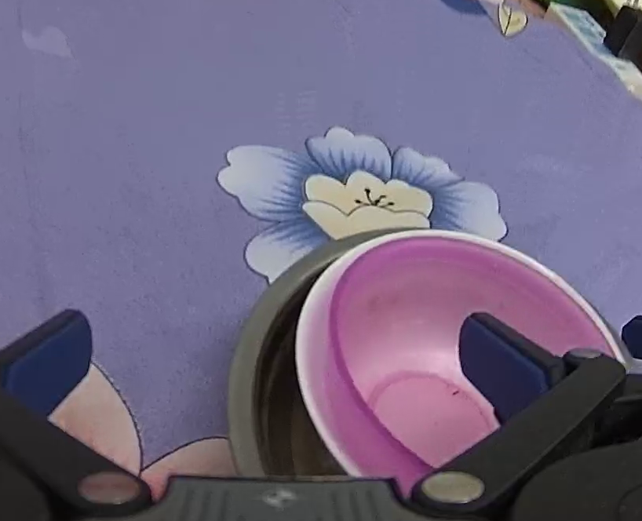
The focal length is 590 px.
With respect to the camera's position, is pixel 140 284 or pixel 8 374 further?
pixel 140 284

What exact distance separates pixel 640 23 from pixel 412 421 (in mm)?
652

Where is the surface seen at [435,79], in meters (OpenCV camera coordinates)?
(0.079, -0.120, 0.377)

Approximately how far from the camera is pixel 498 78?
40.1cm

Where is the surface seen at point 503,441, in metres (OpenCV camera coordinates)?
(0.025, 0.025, 0.074)

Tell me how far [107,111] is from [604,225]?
0.283 meters

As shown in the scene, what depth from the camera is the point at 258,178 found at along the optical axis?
0.275 meters

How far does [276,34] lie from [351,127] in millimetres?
107

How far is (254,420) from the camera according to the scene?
151 millimetres

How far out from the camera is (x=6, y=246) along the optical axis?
0.704ft

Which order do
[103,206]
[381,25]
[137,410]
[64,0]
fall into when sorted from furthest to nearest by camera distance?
1. [381,25]
2. [64,0]
3. [103,206]
4. [137,410]

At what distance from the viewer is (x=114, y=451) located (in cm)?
17.5

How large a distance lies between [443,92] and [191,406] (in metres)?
0.268

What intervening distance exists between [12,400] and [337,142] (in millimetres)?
252

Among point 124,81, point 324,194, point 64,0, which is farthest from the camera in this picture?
point 64,0

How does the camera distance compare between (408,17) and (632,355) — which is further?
(408,17)

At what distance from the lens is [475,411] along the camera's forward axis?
19.5 cm

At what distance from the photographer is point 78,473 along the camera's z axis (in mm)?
64

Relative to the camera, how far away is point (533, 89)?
40.0cm

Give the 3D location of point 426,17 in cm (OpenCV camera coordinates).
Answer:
(8.9, -19.6, 44.6)

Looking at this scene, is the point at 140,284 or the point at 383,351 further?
the point at 140,284

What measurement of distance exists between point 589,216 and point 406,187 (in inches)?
4.53

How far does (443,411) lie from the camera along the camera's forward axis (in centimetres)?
19.3
